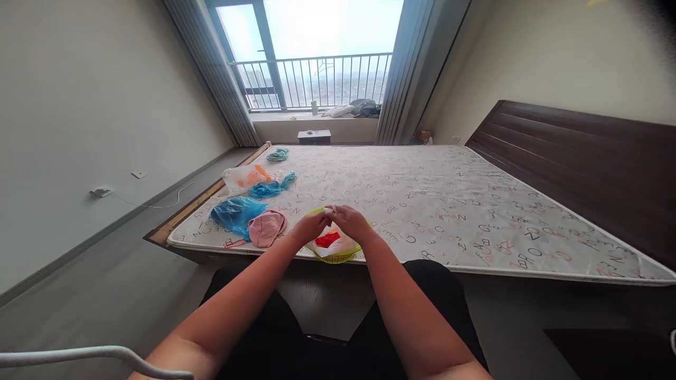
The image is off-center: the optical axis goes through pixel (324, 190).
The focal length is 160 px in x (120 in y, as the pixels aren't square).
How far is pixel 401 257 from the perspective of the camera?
26.43 inches

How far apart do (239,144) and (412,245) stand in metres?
3.017

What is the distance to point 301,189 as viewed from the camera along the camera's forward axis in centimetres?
112.2

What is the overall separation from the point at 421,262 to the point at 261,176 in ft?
3.541

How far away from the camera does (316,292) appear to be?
0.892m

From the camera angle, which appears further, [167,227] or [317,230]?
[167,227]

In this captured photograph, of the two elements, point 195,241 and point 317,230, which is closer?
point 317,230

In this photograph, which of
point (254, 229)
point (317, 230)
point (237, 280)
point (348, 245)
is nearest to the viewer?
point (237, 280)

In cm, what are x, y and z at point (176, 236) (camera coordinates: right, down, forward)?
(-75.8, 31.4, 83.9)

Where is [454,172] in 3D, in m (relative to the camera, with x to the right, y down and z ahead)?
(1.005, -0.190, 1.265)

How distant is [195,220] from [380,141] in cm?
249.6

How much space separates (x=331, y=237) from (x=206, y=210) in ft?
2.802

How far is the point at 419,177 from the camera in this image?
47.67 inches

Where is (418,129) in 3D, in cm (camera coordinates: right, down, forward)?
(133.8, -116.1, 234.0)

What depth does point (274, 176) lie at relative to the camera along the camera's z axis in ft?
3.980

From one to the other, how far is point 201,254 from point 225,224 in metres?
0.556

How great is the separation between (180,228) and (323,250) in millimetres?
898

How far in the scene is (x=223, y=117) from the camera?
2318 millimetres

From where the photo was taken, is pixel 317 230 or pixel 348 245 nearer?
pixel 317 230

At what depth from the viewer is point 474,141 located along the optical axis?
61.26 inches

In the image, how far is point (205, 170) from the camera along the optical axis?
2.275 meters

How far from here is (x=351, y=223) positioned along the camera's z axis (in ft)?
1.285

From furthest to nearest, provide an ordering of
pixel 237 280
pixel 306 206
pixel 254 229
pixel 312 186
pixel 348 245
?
pixel 312 186, pixel 306 206, pixel 254 229, pixel 348 245, pixel 237 280
